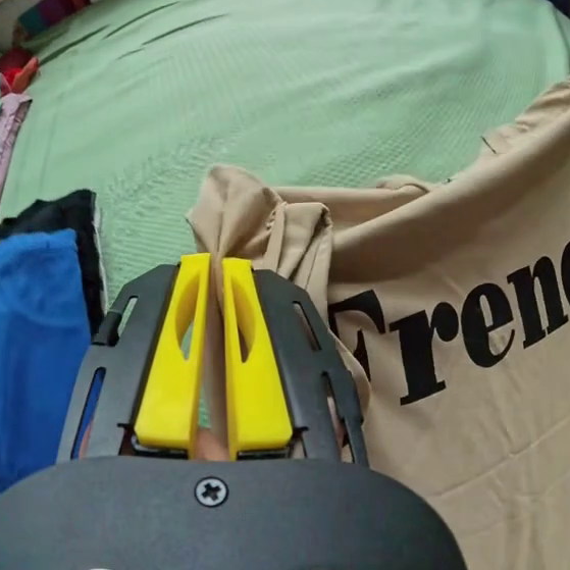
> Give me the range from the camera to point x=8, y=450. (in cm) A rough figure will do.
16 cm.
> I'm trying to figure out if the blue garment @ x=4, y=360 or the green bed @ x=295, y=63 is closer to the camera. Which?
The blue garment.
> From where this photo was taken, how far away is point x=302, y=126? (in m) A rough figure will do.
0.30 m.
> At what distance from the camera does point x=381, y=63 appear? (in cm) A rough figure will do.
32 cm.
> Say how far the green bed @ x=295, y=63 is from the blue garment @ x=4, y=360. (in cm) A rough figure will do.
51 cm.
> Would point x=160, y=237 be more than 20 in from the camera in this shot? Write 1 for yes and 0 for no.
0
